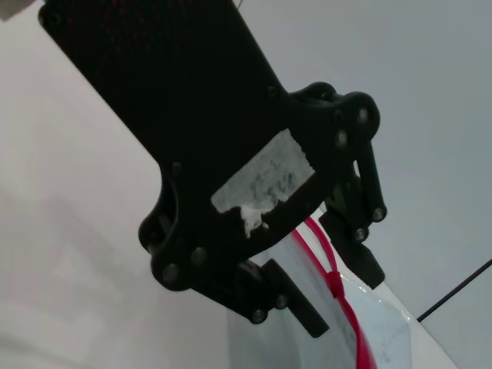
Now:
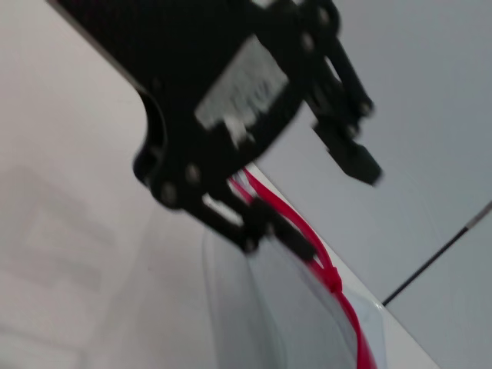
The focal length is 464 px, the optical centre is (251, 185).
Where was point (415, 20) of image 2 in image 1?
[458, 40]
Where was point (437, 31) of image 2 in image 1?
[481, 51]
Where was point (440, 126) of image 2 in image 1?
[481, 148]
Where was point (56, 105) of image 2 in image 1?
[96, 116]
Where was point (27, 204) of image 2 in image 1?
[68, 214]
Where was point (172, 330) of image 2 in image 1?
[204, 346]
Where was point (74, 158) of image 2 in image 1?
[113, 169]
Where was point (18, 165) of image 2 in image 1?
[60, 176]
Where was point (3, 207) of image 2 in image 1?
[45, 218]
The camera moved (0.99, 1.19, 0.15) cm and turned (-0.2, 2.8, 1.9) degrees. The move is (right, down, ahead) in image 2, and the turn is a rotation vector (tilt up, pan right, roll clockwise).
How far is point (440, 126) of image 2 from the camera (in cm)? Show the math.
Match in image 1: (481, 148)
Lens distortion: small
Without the rotation = (481, 148) rotated by (0.2, -2.8, -1.9) degrees = (452, 140)
Disparity in y = 140 - 126 = 14 px
Pixels from centre = 140 - 185 = -45 px
Depth = (focal length · move down - pixels from centre · move ahead) / disparity = (464 · 1.19 - (-45) · 0.15) / 14 = (552.16 - (-6.75)) / 14 = 558.91 / 14 = 39.9 cm
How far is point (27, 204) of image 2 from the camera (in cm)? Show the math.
Match in image 1: (68, 214)
Lens distortion: small
Without the rotation = (68, 214) rotated by (0.2, -2.8, -1.9) degrees = (42, 220)
Disparity in y = 220 - 204 = 16 px
Pixels from centre = 220 - 185 = 35 px
Depth = (focal length · move down - pixels from centre · move ahead) / disparity = (464 · 1.19 - 35 · 0.15) / 16 = (552.16 - 5.25) / 16 = 546.91 / 16 = 34.2 cm
